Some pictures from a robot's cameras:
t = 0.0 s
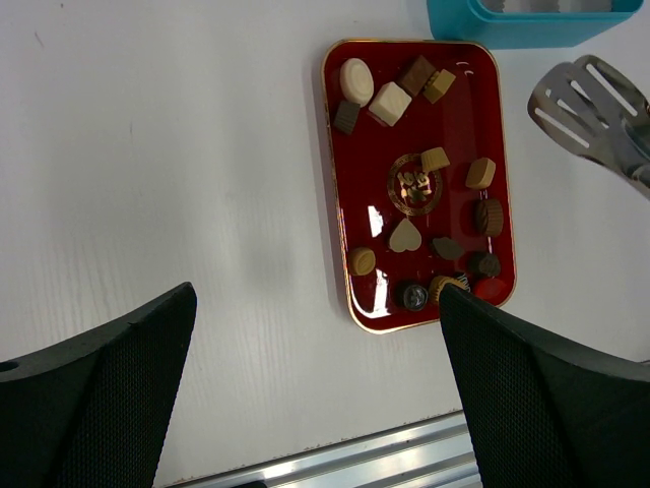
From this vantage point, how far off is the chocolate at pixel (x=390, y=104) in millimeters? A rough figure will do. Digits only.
326

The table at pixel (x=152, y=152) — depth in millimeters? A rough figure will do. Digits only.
291

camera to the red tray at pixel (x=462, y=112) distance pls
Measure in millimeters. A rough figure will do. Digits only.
363

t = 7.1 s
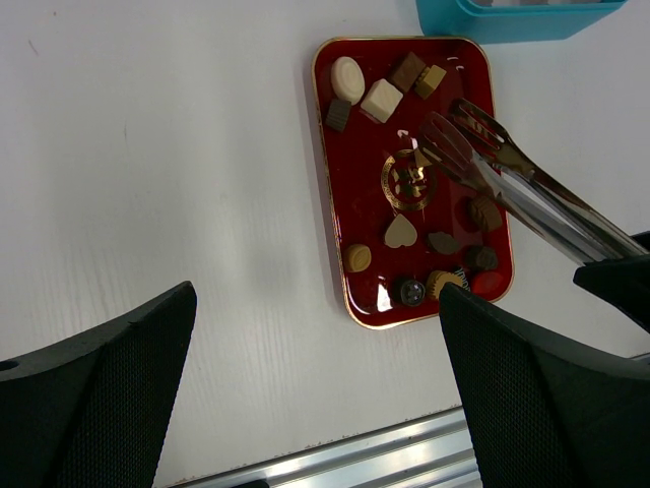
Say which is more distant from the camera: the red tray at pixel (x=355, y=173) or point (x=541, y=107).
point (x=541, y=107)

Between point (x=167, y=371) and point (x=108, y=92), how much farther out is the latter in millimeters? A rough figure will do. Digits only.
165

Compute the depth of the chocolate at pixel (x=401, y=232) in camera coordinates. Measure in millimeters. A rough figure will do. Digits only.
336

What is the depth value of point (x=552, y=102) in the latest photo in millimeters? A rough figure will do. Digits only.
398

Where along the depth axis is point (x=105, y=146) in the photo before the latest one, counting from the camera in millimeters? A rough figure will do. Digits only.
281

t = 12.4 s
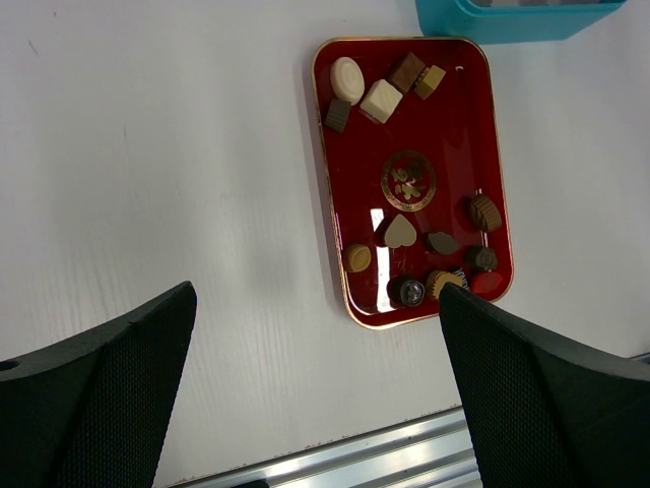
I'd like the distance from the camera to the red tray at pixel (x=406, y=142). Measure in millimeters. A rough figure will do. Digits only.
356

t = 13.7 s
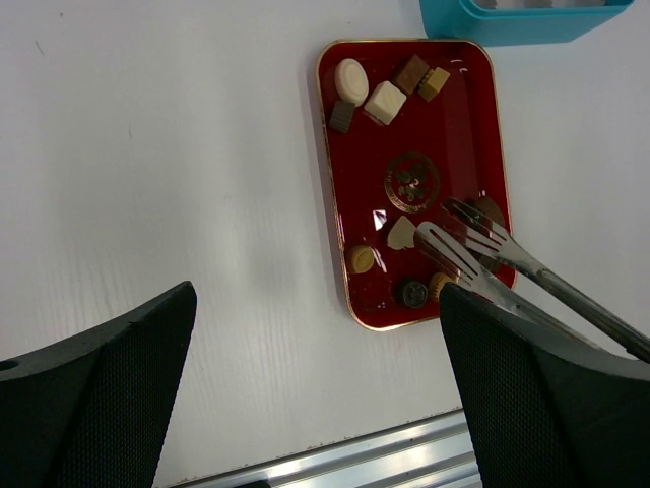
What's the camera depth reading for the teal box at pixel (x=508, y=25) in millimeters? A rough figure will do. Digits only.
340

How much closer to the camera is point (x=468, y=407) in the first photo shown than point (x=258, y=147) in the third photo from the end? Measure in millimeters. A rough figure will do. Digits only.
195

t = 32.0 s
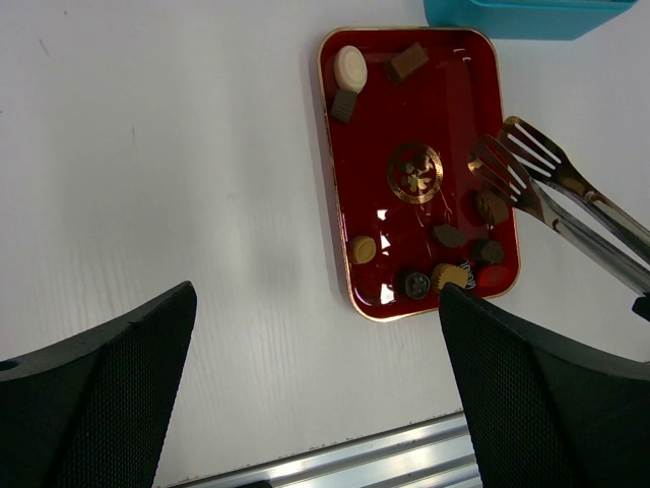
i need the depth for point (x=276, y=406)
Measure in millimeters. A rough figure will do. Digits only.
323

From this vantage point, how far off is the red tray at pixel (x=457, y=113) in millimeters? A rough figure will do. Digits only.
363

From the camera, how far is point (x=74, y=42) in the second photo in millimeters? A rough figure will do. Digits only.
280

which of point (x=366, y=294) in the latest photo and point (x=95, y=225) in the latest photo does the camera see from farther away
point (x=366, y=294) in the latest photo

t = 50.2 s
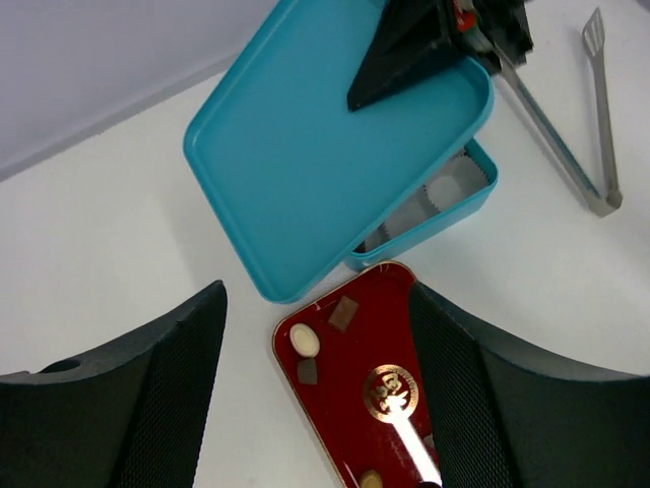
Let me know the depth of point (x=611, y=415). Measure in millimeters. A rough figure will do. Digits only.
49

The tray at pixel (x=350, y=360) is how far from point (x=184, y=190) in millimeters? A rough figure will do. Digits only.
292

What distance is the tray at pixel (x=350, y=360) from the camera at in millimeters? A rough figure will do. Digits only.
414

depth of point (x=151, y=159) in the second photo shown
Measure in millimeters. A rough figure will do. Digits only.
296

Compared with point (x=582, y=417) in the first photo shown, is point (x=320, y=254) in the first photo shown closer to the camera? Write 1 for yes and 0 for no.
0

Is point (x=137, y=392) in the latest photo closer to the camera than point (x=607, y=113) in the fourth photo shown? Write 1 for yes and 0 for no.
1

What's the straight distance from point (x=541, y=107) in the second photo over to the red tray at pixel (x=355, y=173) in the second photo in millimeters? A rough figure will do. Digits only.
211

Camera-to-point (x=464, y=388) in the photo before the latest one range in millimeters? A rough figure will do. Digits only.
127

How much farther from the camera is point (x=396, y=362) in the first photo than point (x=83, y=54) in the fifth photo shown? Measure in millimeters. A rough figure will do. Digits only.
70

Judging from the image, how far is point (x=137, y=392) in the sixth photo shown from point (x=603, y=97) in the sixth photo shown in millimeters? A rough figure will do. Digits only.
592

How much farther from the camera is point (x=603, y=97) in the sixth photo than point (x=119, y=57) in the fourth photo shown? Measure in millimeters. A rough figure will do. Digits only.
189

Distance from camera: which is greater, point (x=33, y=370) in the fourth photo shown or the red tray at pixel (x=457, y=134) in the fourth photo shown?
red tray at pixel (x=457, y=134) in the fourth photo shown

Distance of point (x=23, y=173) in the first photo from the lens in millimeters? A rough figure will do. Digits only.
268

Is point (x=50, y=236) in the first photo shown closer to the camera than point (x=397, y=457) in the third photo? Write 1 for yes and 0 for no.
1

